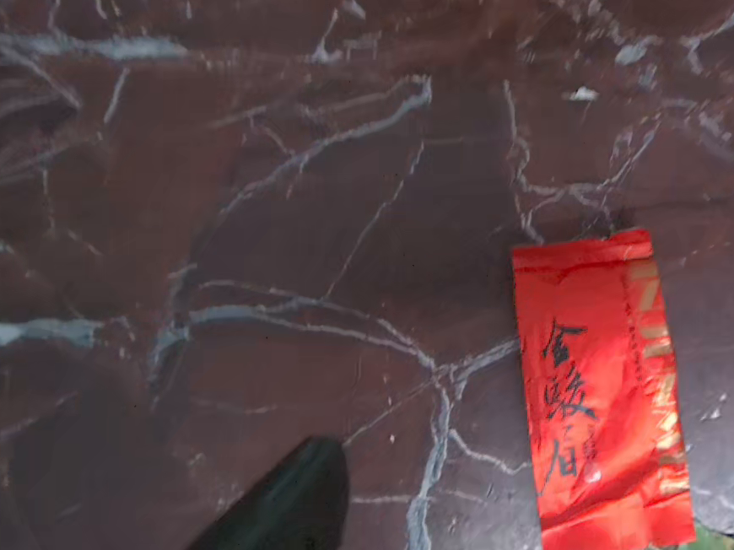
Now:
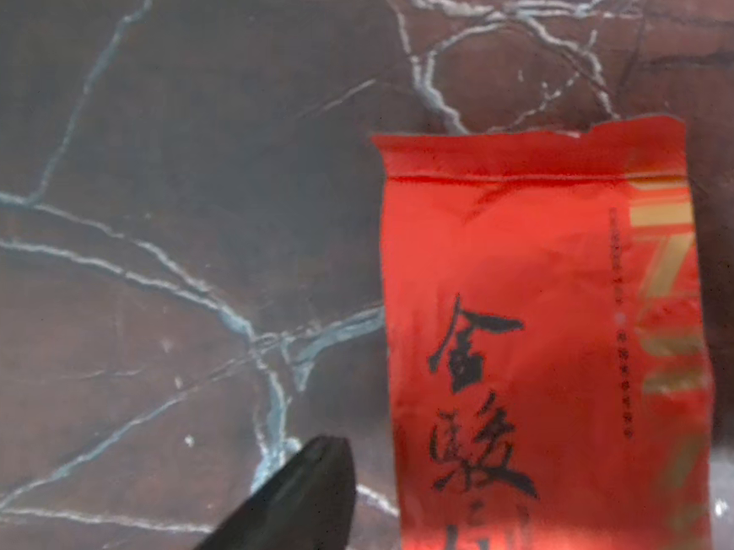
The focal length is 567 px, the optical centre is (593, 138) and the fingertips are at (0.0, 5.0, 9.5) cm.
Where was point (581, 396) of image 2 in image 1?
[615, 361]
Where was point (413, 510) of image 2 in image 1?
[538, 432]
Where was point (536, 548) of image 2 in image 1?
[598, 451]
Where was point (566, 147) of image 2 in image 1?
[599, 246]
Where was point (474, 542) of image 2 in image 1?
[567, 450]
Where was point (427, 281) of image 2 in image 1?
[538, 314]
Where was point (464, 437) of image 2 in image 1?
[561, 389]
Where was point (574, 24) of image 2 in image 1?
[595, 194]
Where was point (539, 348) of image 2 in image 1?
[594, 340]
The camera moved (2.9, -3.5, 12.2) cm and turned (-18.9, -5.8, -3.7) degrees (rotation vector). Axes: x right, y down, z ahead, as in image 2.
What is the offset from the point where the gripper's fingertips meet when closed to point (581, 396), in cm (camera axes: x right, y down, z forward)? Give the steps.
Same point in image 1: (615, 361)
Lens distortion: small
Without the rotation = (615, 361) rotated by (18.9, 5.8, 3.7) degrees = (662, 167)
Parallax in y = 167 − 396 = -229 px
Pixels from centre = 167 − 138 = 29 px
Depth = (focal length × move down − pixels from centre × move ahead) / parallax = (567 × (-3.5) − 29 × 12.2) / (-229) = (-1984.5 − 353.8) / (-229) = -2338.3 / (-229) = 10.2 cm
Right of the camera ≈ -0.2 cm
Down from the camera ≈ 4.3 cm
From the fingertips = (right, down, depth) − fingertips = (-0.2, 4.3, 10.2) − (0.0, 5.0, 9.5) = (-0.2, -0.7, 0.7) cm
Between the fingers? maybe
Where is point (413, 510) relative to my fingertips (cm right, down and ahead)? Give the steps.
Same point in image 1: (538, 432)
Lens distortion: small
Without the rotation = (538, 432) rotated by (18.9, 5.8, 3.7) degrees = (588, 220)
Parallax in y = 220 − 510 = -290 px
Pixels from centre = 220 − 138 = 82 px
Depth = (focal length × move down − pixels from centre × move ahead) / parallax = (567 × (-3.5) − 82 × 12.2) / (-290) = (-1984.5 − 1000.4) / (-290) = -2984.9 / (-290) = 10.3 cm
Right of the camera ≈ -3.3 cm
Down from the camera ≈ 6.3 cm
From the fingertips = (right, down, depth) − fingertips = (-3.3, 6.3, 10.3) − (0.0, 5.0, 9.5) = (-3.3, 1.3, 0.8) cm
Between the fingers? maybe
